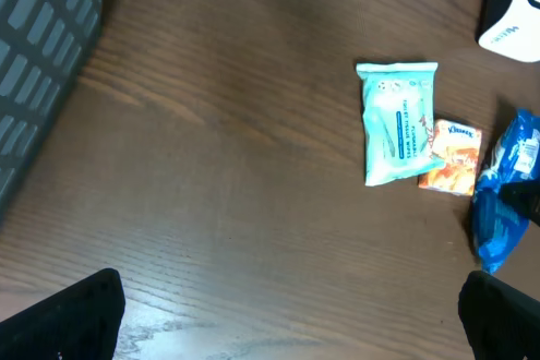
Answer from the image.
gripper lateral delta to the pale green packet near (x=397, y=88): 112 millimetres right
end effector to the pale green packet axial: 295 millimetres
